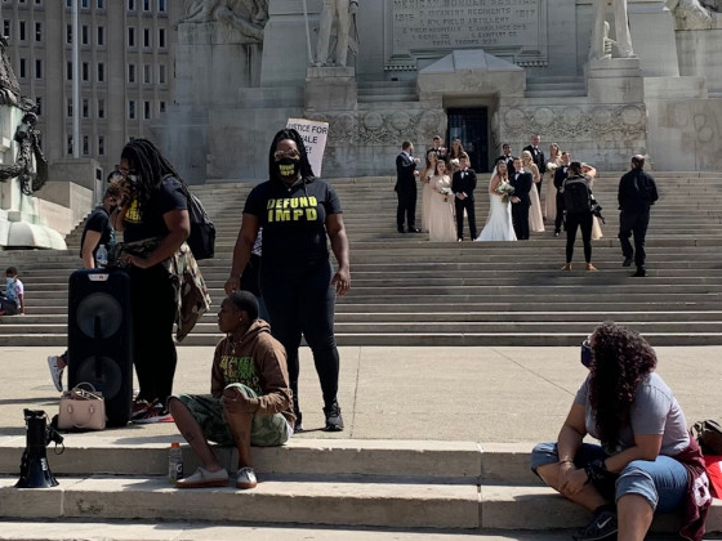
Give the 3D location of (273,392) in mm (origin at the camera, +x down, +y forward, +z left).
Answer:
(606, 5213, 433)

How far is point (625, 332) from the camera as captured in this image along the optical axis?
15.3 feet

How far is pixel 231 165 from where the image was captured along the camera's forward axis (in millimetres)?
29415

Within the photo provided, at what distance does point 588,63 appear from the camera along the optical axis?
93.1ft

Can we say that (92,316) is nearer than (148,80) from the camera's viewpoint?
Yes

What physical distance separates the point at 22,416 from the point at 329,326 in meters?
2.11

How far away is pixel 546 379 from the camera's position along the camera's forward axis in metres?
8.68

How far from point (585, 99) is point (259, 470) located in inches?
954

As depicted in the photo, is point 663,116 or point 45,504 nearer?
point 45,504

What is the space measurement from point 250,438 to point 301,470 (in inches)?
12.0

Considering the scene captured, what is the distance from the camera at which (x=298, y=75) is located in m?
30.8

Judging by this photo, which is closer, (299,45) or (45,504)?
(45,504)

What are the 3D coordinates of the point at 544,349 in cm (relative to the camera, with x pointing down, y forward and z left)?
(90, 1199, -208)

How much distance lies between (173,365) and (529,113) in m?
22.9

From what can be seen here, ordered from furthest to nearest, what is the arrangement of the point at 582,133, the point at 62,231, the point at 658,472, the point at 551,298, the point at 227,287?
the point at 582,133 > the point at 62,231 > the point at 551,298 > the point at 227,287 > the point at 658,472

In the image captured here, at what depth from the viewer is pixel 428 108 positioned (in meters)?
28.2

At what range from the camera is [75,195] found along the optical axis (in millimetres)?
23596

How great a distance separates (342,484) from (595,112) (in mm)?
24118

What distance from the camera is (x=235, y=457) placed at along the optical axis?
5317 millimetres

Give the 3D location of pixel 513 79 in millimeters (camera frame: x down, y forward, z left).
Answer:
(-5064, 28003, -4035)

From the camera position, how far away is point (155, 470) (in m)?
5.34

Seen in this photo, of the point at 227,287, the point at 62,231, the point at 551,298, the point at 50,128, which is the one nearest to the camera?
the point at 227,287

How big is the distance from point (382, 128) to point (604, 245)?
12.5m
